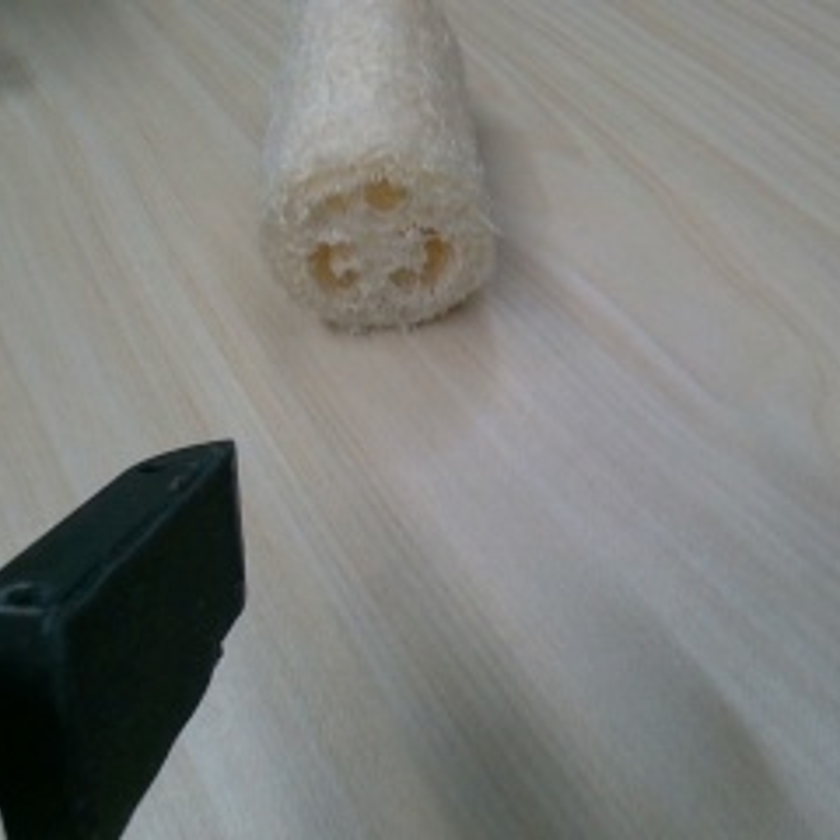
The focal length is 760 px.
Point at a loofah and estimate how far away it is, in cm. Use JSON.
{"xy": [376, 159], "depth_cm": 14.1}
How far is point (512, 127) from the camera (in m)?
0.221
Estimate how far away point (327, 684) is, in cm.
13.5
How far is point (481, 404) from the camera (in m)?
0.167
